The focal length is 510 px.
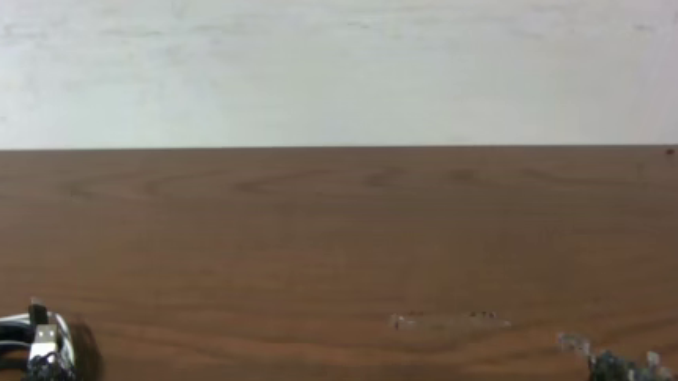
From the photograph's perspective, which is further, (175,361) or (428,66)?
(428,66)

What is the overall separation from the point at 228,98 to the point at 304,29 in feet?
0.377

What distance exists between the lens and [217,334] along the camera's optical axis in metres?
0.345

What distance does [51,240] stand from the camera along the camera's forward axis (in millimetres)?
454

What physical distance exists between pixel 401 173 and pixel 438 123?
0.084 metres

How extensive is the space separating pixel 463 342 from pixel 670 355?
0.127 metres

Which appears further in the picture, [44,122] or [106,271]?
[44,122]

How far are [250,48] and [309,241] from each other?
0.237m

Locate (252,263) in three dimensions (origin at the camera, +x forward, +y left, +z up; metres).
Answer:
(0.414, 0.071, -0.060)

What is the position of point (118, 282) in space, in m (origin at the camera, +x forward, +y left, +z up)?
(0.397, 0.176, -0.074)

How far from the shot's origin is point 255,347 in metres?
0.334

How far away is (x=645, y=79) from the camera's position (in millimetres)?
562

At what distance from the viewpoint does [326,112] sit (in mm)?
579

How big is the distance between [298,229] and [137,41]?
0.947ft

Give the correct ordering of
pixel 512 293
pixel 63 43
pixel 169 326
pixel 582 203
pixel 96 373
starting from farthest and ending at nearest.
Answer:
1. pixel 63 43
2. pixel 582 203
3. pixel 512 293
4. pixel 169 326
5. pixel 96 373

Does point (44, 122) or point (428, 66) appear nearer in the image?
point (428, 66)

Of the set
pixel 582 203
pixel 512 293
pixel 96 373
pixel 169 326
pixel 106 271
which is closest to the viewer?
pixel 96 373

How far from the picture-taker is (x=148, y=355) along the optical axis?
12.93 inches

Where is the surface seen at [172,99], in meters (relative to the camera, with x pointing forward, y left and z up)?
(0.585, 0.192, 0.103)

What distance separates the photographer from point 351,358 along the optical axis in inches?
12.76

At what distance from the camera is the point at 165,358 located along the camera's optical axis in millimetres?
327

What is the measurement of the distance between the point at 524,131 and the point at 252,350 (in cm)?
40.7

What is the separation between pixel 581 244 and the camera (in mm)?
428
